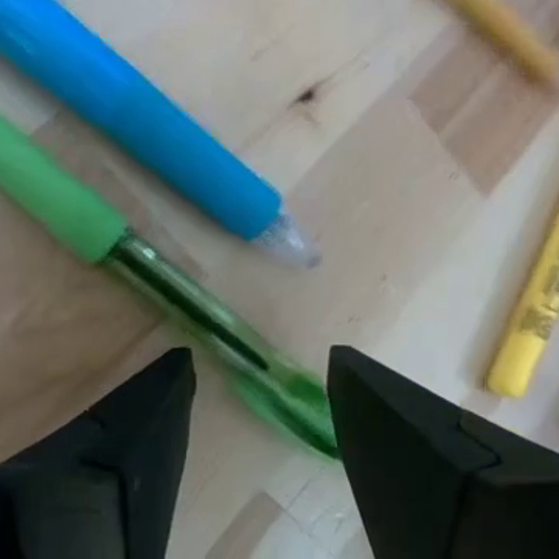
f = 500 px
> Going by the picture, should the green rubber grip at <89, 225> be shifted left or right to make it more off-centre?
Left
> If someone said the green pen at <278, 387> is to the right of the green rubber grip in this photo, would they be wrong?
No
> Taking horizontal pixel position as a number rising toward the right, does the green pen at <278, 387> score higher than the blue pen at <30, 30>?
Yes
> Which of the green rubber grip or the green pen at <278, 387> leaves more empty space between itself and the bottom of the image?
The green rubber grip
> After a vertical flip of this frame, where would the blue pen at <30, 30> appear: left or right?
Left
